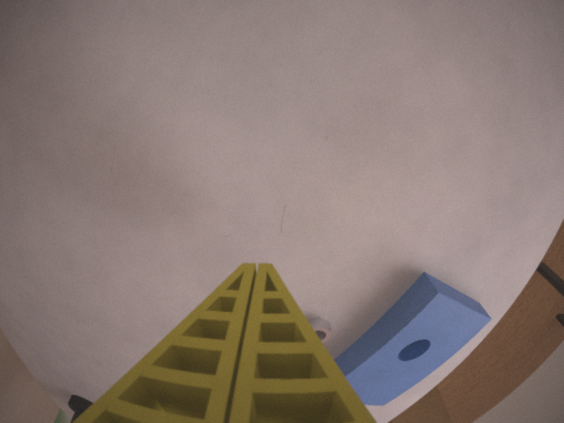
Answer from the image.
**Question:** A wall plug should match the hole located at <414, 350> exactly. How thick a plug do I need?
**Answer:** 2.4 cm

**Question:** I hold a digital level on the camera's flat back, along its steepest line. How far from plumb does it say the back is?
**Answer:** 66 degrees

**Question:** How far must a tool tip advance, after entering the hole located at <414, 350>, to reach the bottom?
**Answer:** 1.0 cm

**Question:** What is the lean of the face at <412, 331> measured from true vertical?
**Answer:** 90 degrees

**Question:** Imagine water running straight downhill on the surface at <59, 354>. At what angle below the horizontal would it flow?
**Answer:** 0 degrees

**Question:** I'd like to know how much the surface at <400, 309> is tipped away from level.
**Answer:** 90 degrees

